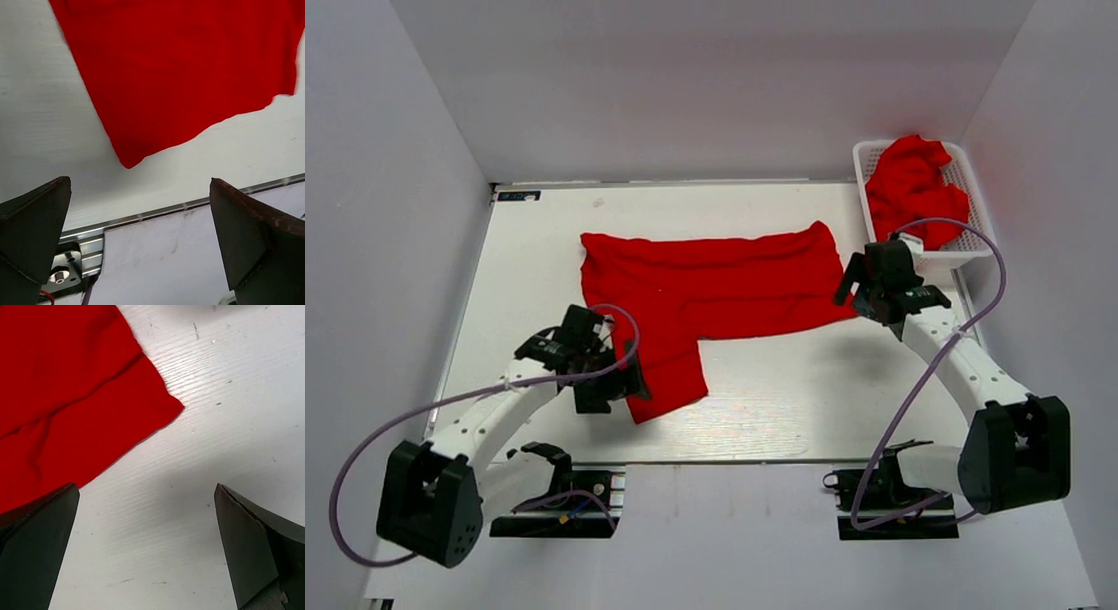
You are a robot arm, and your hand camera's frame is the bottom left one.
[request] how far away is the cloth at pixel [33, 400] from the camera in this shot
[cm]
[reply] 25.9 cm
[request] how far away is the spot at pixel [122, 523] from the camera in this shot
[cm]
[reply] 26.6 cm
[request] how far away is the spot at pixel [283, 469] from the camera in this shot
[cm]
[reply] 23.5 cm
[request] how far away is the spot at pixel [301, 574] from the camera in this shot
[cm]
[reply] 6.1 cm
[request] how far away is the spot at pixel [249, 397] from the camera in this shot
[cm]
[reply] 23.1 cm
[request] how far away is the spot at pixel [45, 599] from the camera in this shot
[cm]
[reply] 10.8 cm
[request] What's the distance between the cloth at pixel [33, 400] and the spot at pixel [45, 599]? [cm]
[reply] 20.6 cm
